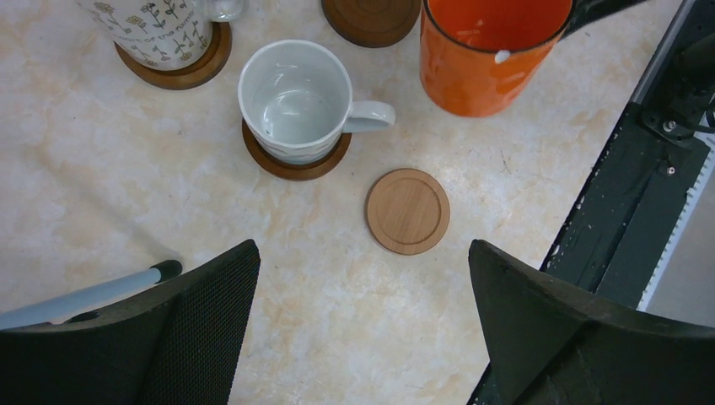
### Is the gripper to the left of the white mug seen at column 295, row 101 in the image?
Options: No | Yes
No

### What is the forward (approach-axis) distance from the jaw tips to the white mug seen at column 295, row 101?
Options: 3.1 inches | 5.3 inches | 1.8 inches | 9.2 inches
9.2 inches

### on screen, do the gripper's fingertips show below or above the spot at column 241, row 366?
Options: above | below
above

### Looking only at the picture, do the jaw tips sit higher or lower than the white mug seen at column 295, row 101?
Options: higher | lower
lower

